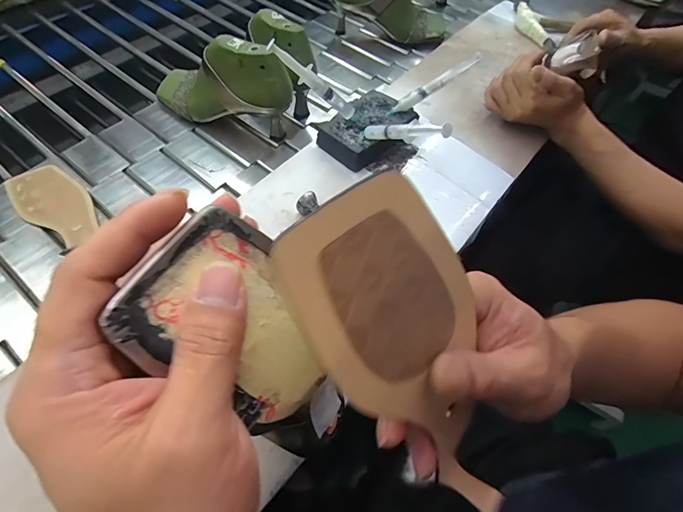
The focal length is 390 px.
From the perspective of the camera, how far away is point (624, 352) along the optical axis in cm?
32.1

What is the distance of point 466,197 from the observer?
20.53 inches

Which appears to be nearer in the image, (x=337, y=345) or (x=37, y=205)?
(x=337, y=345)

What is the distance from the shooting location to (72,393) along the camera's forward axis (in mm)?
117

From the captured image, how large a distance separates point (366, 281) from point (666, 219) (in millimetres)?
605

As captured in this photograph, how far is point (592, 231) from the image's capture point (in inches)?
28.78

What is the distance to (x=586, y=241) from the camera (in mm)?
743

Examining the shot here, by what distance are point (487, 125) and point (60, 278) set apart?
0.611 metres

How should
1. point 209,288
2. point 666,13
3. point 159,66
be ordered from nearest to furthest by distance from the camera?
point 209,288 → point 159,66 → point 666,13

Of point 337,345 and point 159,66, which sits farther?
point 159,66

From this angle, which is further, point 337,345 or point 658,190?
point 658,190

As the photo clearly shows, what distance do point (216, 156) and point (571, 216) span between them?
0.636m

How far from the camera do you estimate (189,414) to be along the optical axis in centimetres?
12.2

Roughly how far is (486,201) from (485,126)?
6.01 inches

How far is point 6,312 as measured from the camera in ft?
1.400

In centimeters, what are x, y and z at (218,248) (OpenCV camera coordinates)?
(-5.1, -0.3, 15.8)

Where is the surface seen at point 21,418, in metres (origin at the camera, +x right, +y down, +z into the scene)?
(-0.097, 0.049, 0.113)

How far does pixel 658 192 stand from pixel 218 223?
25.16 inches

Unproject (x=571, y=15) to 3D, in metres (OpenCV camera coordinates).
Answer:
(0.579, -0.608, 1.012)

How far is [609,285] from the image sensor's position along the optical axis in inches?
30.70

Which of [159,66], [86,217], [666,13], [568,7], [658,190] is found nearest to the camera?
[86,217]

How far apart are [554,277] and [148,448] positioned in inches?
33.66

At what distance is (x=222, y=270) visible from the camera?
14.7 centimetres
